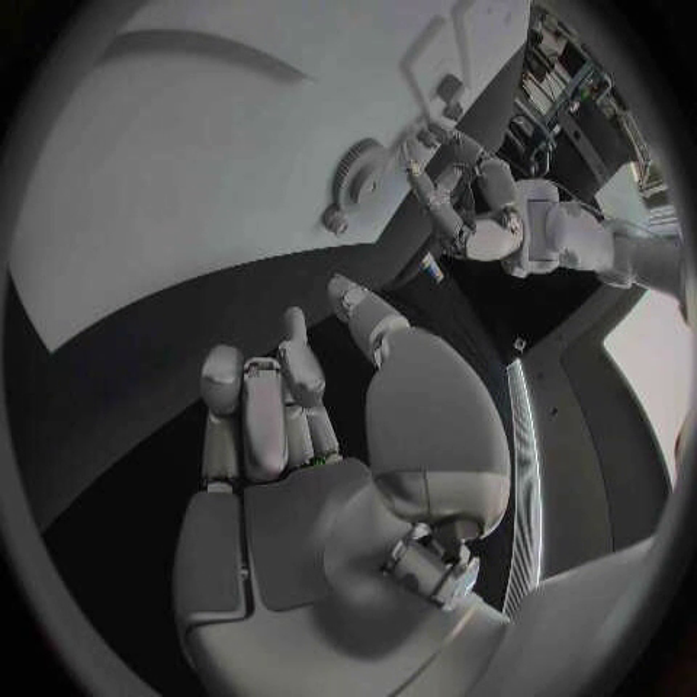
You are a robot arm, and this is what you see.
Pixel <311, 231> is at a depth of 19 cm.
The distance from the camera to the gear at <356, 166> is 14 cm.
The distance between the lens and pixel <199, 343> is 19 cm.
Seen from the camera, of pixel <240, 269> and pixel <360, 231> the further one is pixel <360, 231>.
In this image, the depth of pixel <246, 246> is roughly 14 cm.
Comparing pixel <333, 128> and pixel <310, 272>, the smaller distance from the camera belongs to pixel <333, 128>.
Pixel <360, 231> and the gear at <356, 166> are 14 cm apart.
